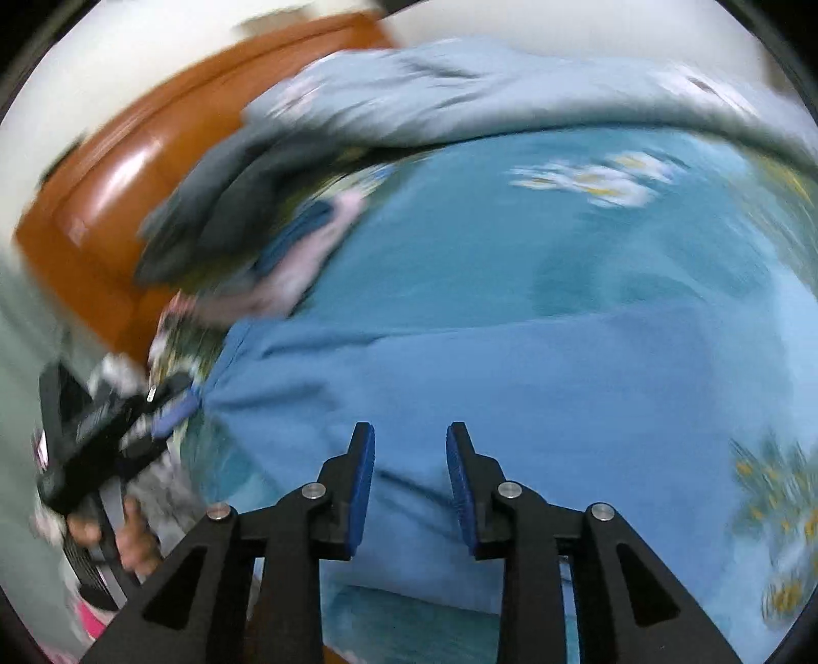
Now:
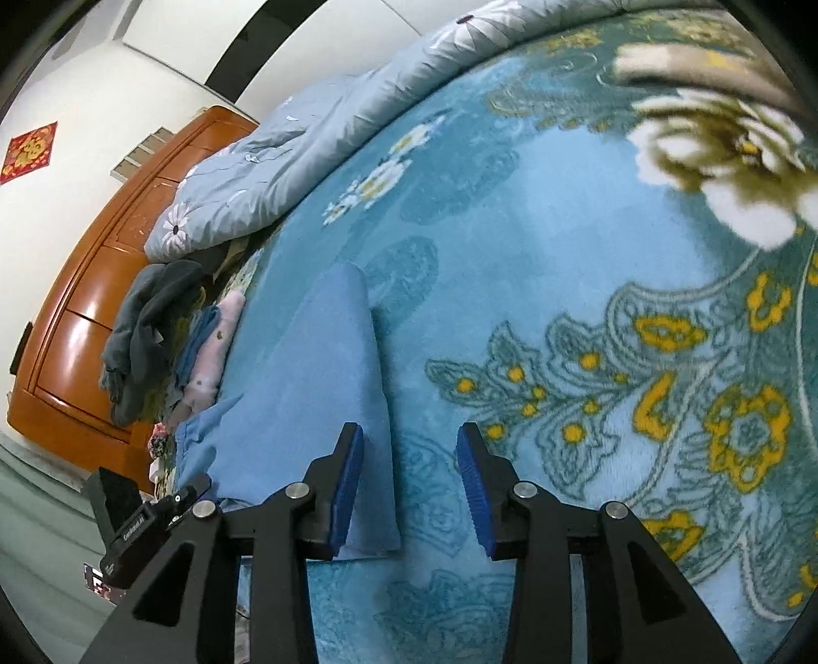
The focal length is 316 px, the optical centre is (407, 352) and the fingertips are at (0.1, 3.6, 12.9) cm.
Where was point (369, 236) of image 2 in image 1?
[616, 244]
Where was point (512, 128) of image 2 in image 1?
[759, 240]
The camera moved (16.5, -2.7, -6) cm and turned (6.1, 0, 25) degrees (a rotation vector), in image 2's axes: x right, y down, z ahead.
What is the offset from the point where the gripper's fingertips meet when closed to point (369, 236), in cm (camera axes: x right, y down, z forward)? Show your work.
In image 1: (616, 244)
Lens distortion: too large to triangulate
Estimated depth ≈ 28.3 cm
Right of the camera ≈ -3.6 cm
Down from the camera ≈ -10.9 cm
From the fingertips = (right, down, depth) - fingertips = (-3.6, -10.9, 28.3) - (0.1, 3.6, 12.9) = (-3.7, -14.5, 15.4) cm
Would the fingertips close on that exact spot? no
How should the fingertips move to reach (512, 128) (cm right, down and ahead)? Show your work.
In image 1: (759, 240)
Lens distortion: too large to triangulate
Estimated depth ≈ 20.5 cm
Right of the camera ≈ 8.8 cm
Down from the camera ≈ -18.8 cm
From the fingertips = (right, down, depth) - fingertips = (8.8, -18.8, 20.5) - (0.1, 3.6, 12.9) = (8.7, -22.4, 7.6) cm
Would the fingertips close on that exact spot? no
